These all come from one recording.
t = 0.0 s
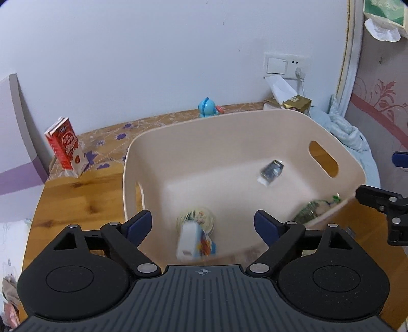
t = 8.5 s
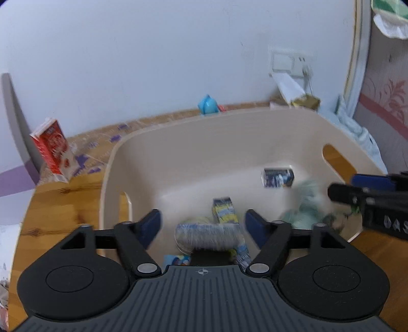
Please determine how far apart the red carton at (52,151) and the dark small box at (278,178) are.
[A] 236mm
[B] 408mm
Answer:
[B]
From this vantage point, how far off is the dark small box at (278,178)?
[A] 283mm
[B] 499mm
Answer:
[A]
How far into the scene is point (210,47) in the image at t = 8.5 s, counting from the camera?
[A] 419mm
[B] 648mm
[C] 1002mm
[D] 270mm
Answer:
[A]
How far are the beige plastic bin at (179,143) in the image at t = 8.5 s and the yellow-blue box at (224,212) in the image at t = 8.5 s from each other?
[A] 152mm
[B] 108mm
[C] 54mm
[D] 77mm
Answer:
[B]
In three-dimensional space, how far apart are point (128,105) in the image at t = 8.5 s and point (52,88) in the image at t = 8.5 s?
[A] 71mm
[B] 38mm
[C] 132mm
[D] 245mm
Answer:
[D]
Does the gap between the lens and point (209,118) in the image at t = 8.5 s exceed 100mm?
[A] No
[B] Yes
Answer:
[B]
